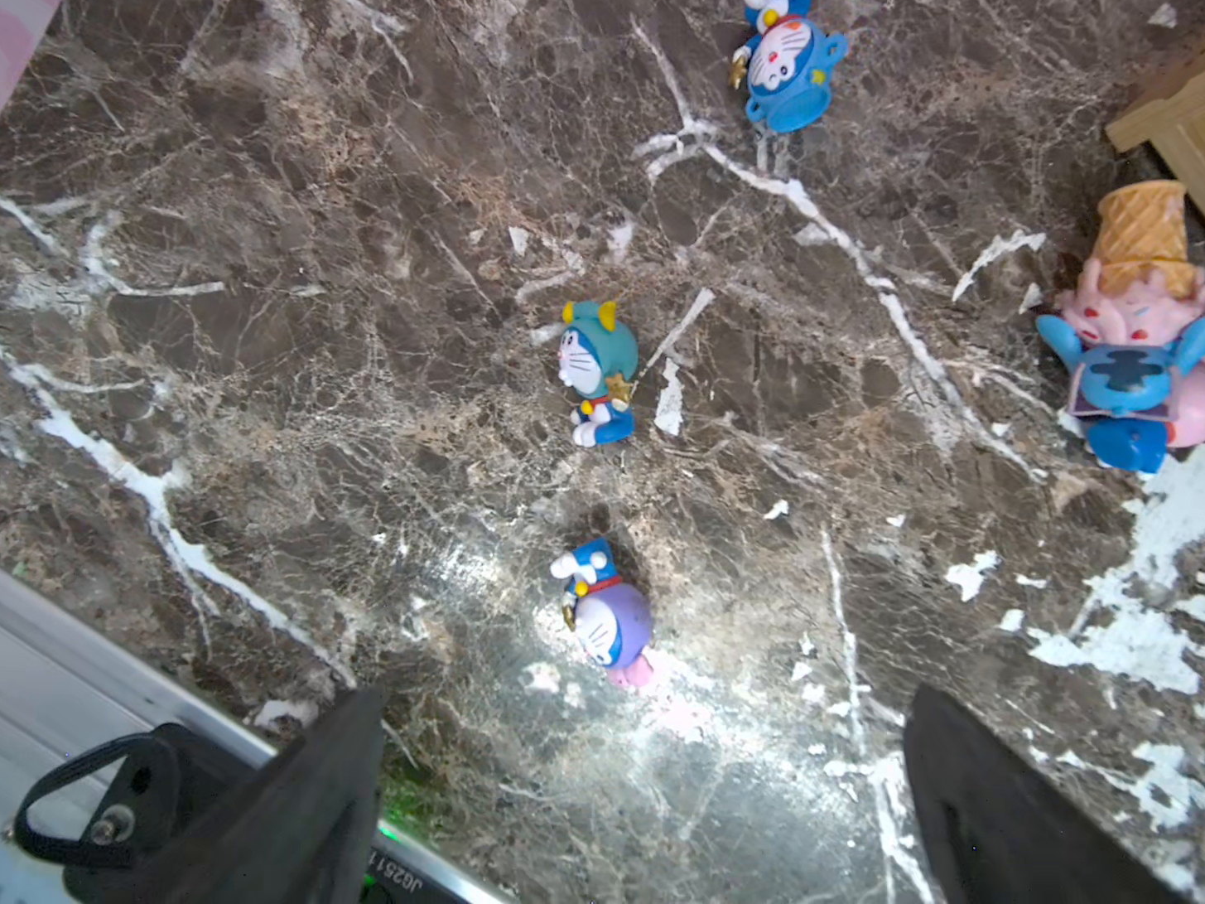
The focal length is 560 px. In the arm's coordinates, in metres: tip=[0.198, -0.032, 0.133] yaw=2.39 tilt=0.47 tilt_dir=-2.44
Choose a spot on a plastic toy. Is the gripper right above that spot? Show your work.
Plastic toy: at (791, 56)
Spot straight below the gripper: (626, 538)
Gap right in the image ≈ 0.057 m
Gap up in the image ≈ 0.160 m
Image right, in the arm's axes = (cos(yaw), sin(yaw)) = (cos(2.39), sin(2.39)) = (-0.731, 0.683)
Image up, in the arm's axes = (-sin(yaw), cos(yaw)) = (-0.683, -0.731)
Move = gap right * image right + gap up * image up = 0.057 * (-0.731, 0.683) + 0.160 * (-0.683, -0.731) = (-0.151, -0.078) m
New position = tip + move = (0.198, -0.032) + (-0.151, -0.078) = (0.047, -0.110) m
Distance to move = sqrt((-0.151)^2 + (-0.078)^2) = 0.170 m
Lined up (within 0.02 m)? 0.170 >= 0.02, so no
